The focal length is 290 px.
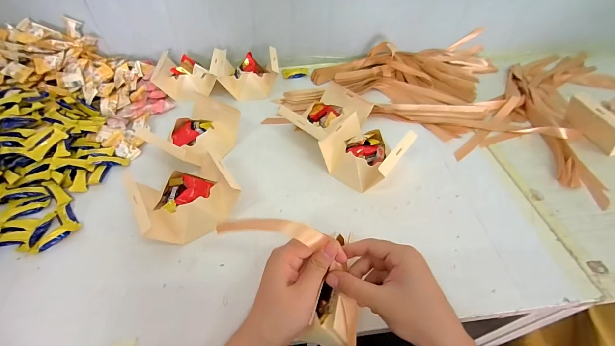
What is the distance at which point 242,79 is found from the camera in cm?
70.7

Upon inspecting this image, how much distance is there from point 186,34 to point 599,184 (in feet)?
3.109

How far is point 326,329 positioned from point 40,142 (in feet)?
1.968

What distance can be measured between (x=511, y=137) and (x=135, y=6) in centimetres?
91.0

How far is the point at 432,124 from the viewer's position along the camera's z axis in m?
0.649

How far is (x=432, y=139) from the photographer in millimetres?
619

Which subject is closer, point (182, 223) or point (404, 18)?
point (182, 223)

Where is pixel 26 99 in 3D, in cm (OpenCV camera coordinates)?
(-58.5, -15.3, 60.2)

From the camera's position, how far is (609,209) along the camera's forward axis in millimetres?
503

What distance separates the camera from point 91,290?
15.86 inches

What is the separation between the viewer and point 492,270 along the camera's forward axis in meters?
0.438

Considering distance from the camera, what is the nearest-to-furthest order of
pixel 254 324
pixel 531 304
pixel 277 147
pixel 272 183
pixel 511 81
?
pixel 254 324 < pixel 531 304 < pixel 272 183 < pixel 277 147 < pixel 511 81

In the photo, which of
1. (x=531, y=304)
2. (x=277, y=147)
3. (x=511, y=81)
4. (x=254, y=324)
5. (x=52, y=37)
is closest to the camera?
(x=254, y=324)

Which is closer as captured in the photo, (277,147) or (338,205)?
(338,205)

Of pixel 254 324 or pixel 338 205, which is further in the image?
pixel 338 205

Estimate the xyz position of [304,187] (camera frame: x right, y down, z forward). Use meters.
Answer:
(-0.006, 0.027, 0.539)

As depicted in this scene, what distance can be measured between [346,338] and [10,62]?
35.61 inches

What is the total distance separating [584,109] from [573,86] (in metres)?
0.197

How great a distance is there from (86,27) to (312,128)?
24.18 inches

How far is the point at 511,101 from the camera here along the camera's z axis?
0.663 metres

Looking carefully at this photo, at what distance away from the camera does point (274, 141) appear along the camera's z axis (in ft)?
1.994

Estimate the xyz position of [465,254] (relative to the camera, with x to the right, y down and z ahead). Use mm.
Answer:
(250, 128, 456)

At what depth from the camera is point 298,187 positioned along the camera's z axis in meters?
0.540
